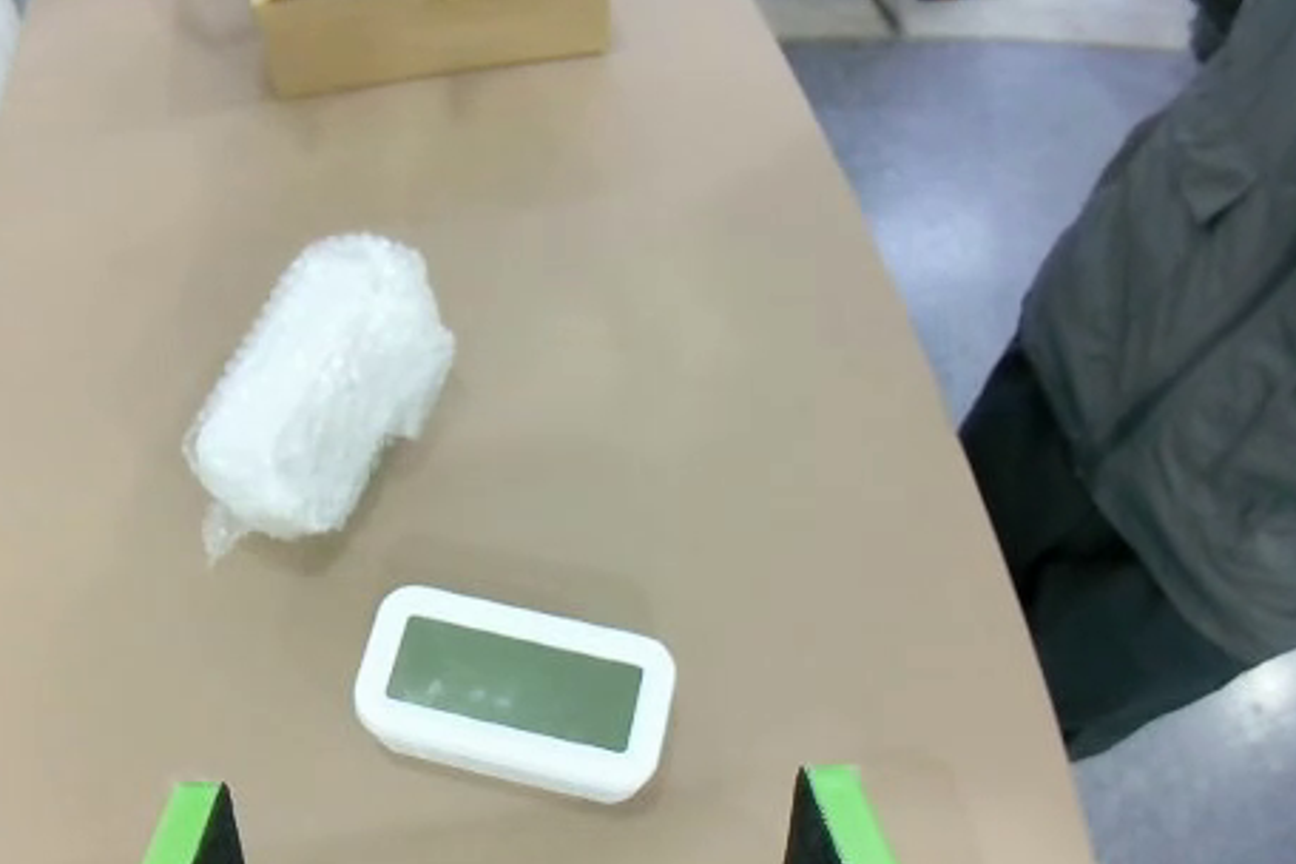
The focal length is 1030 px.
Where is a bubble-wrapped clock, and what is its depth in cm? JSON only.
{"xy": [325, 390], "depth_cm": 48.1}
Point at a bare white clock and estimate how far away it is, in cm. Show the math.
Position in the image: (515, 692)
Edges: (365, 655), (665, 730)
Apparent span = √((665 - 365)² + (730 - 655)²) = 309 px
True span ≈ 13.6 cm
Distance from the camera = focal length × true span / apparent span = 1030 × 13.6 / 309 = 45.3 cm
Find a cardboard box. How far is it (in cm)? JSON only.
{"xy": [427, 27], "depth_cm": 65.3}
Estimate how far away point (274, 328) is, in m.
0.499
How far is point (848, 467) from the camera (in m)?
0.540
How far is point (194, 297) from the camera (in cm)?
61.0
